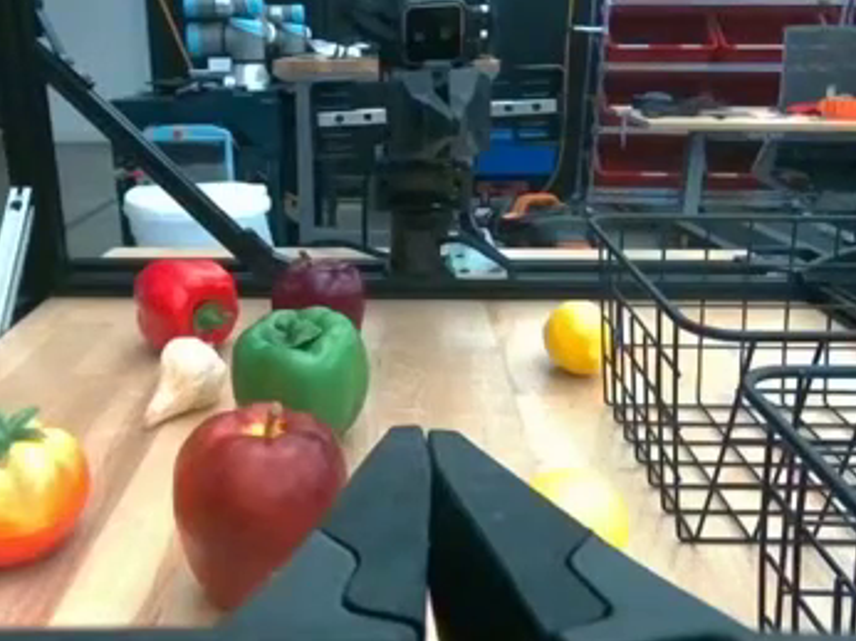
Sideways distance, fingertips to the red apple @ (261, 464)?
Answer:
Something like 4.9 cm left.
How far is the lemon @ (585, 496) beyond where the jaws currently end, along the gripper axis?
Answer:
About 20.9 cm along the axis.
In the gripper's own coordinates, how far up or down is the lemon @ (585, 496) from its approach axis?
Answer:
Should be 13.9 cm down.
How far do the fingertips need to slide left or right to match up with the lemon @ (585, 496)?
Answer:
Close to 9.0 cm right.
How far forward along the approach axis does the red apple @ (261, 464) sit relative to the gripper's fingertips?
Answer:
Still 18.7 cm.
